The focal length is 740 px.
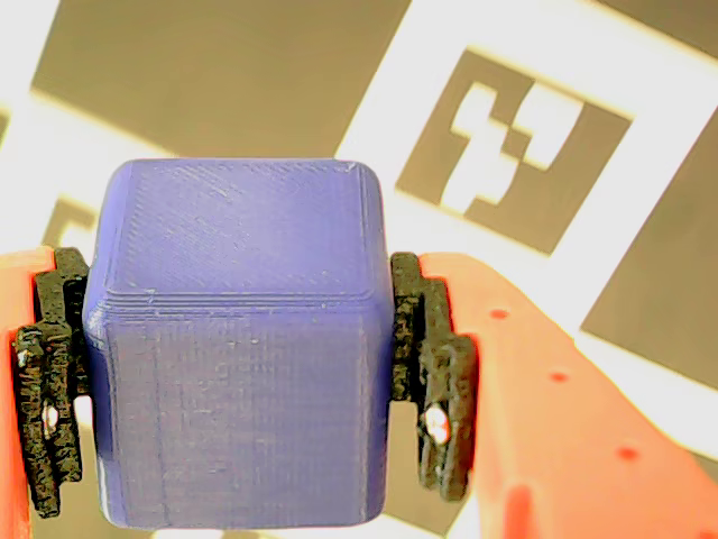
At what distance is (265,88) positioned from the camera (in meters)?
0.199

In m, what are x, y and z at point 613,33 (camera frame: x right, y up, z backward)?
(0.059, 0.060, -0.185)

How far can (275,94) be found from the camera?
0.199 metres

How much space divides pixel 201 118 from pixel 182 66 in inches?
0.59

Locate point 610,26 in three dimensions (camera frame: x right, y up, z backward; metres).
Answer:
(0.058, 0.061, -0.185)

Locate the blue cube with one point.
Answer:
(241, 348)

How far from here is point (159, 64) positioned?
0.198 m

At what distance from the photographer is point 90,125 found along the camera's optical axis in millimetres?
204

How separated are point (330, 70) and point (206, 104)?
36mm

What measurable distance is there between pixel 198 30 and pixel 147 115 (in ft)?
0.091

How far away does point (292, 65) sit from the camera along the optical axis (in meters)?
0.196

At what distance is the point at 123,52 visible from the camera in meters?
0.197

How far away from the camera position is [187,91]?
0.200 m

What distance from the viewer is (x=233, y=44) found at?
7.69 inches

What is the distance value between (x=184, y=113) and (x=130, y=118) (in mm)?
16
